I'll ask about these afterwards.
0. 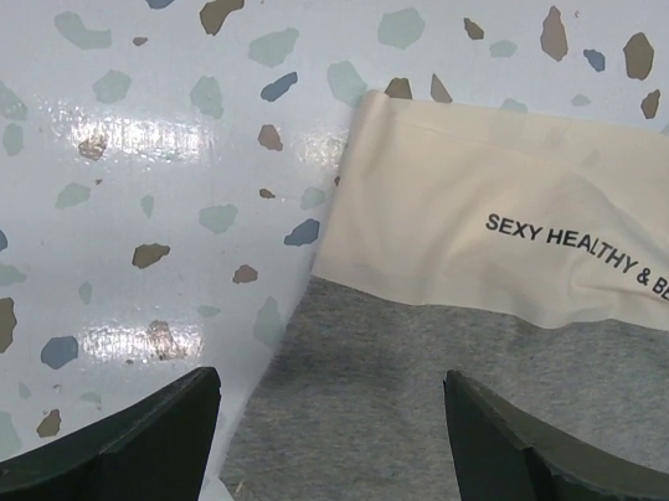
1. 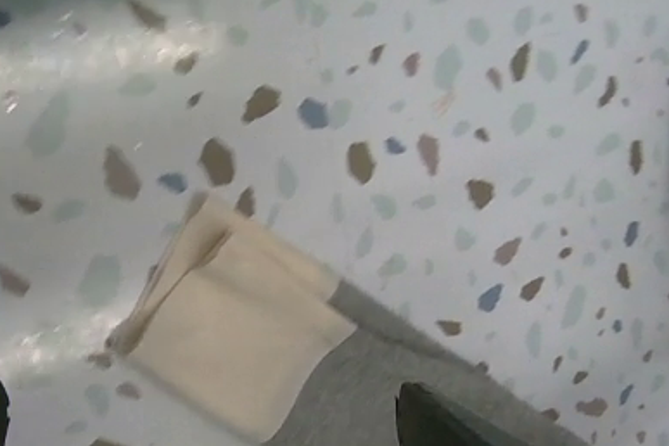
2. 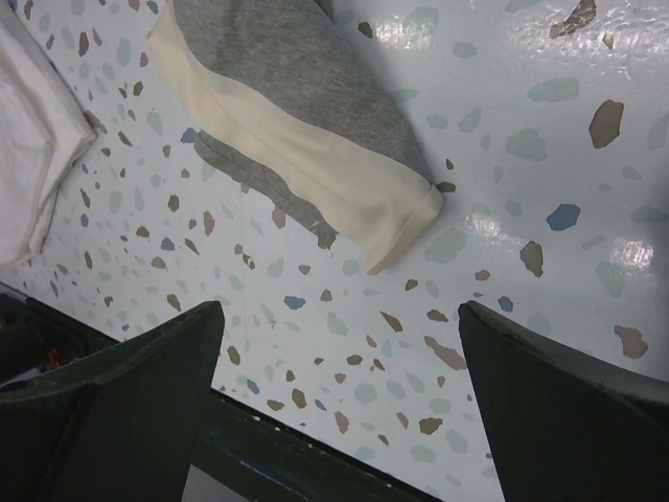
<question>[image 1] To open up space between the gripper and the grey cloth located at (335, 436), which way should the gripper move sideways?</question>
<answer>left</answer>
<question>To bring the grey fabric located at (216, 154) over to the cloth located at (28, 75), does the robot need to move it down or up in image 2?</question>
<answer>up</answer>
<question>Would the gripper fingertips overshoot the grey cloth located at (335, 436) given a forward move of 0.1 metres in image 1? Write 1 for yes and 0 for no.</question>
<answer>1</answer>
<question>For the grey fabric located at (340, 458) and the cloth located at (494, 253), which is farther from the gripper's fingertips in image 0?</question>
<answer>the cloth</answer>
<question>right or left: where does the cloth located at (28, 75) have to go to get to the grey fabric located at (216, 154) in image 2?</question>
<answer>right</answer>
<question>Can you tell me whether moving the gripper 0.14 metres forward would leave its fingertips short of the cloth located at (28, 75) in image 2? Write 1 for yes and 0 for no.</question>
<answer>1</answer>
